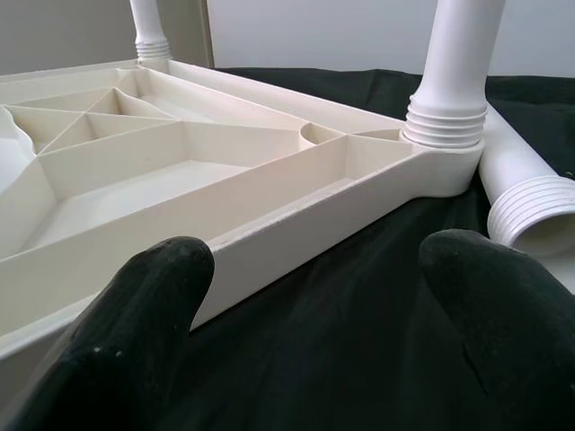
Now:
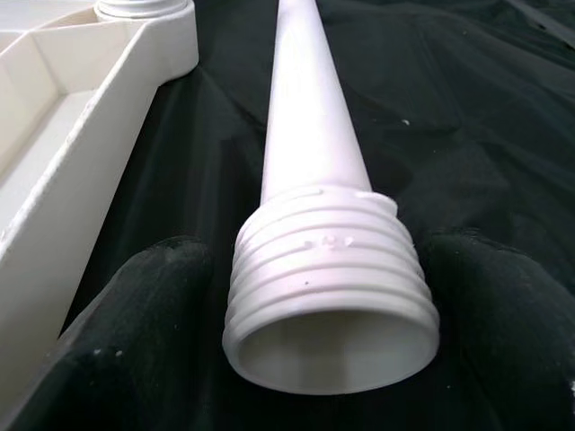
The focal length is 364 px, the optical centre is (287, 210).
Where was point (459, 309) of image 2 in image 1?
on the gripper
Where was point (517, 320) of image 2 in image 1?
on the gripper
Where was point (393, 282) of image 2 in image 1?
out of view
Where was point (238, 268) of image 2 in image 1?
[509, 223]
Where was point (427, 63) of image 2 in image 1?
out of view
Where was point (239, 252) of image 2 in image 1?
[506, 218]
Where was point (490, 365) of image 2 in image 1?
on the gripper
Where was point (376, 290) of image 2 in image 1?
out of view
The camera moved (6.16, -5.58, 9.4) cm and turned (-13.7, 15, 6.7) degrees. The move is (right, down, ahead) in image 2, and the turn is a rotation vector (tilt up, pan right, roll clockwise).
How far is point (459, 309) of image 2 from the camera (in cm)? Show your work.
Match in image 1: it moves with the camera, so can't triangulate
Depth ≈ 7.5 cm
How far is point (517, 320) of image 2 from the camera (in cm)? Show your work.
Match in image 1: it moves with the camera, so can't triangulate
Depth ≈ 6.2 cm
